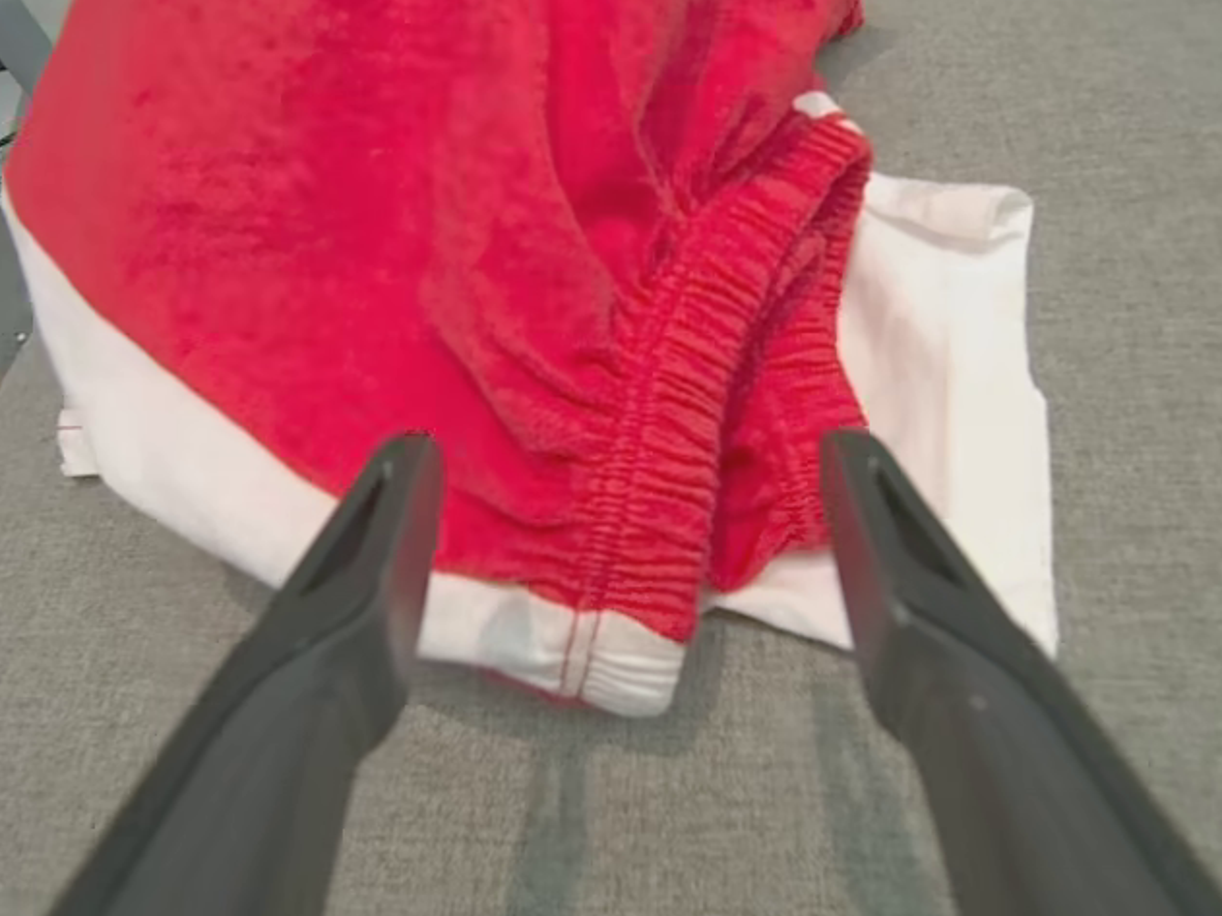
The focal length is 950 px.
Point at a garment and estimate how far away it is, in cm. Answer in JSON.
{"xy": [442, 157], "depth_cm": 15.1}
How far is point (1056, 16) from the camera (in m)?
0.288
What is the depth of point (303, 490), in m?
0.157
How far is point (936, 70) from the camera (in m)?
0.275
